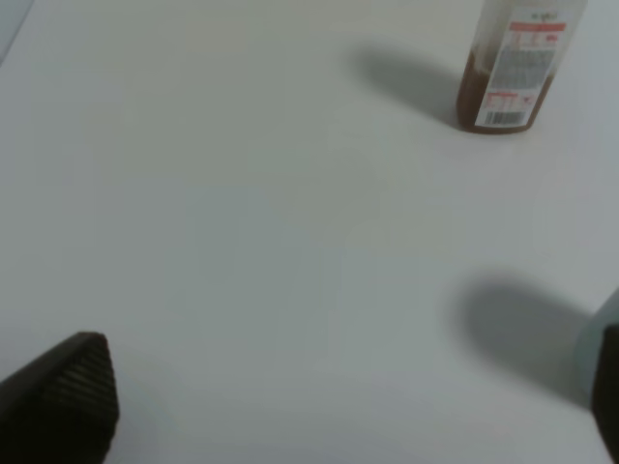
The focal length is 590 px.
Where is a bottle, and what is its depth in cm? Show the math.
Pixel: (523, 36)
Edges: (471, 49), (554, 73)
Size in pixels = √((554 - 471)² + (73 - 49)²) = 86 px
Actual size ≈ 6.0 cm
Distance from the camera = focal length × actual size / size in pixels = 590 × 6.0 / 86 = 41.2 cm
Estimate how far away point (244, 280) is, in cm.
37.0
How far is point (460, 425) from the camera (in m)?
0.31
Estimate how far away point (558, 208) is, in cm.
41.3
